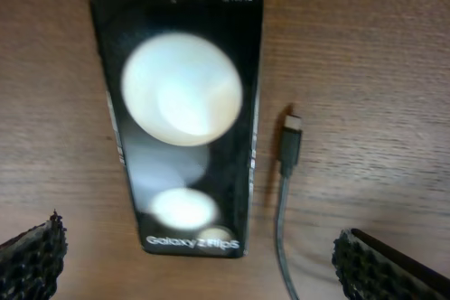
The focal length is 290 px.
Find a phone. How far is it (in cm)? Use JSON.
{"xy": [179, 27], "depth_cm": 12.0}
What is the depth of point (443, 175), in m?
0.159
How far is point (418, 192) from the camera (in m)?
0.165
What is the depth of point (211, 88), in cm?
13.5
